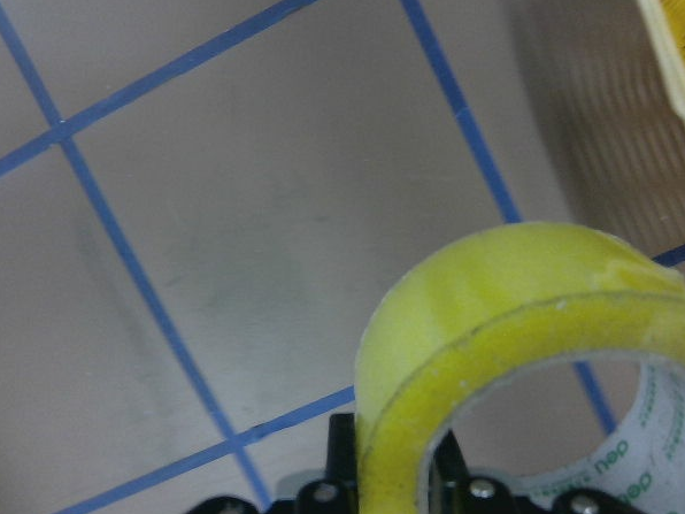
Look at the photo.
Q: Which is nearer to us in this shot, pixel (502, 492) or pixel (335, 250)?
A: pixel (502, 492)
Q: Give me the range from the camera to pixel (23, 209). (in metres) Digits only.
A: 0.362
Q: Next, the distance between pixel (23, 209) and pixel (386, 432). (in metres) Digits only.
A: 0.335
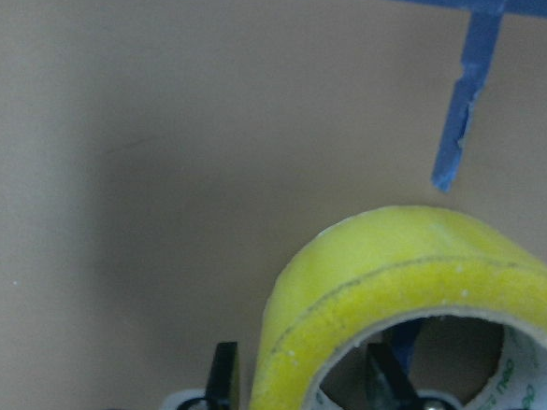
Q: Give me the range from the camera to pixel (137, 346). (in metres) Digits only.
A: 0.177
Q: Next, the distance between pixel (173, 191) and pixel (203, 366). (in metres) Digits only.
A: 0.074
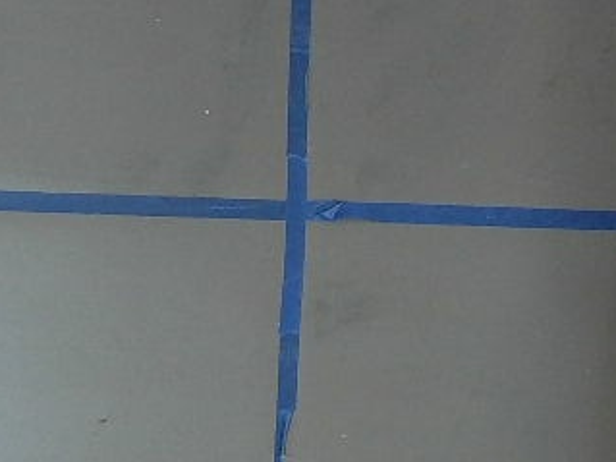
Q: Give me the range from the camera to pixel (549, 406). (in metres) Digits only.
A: 0.467
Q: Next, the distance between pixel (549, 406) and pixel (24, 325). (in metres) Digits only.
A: 0.273
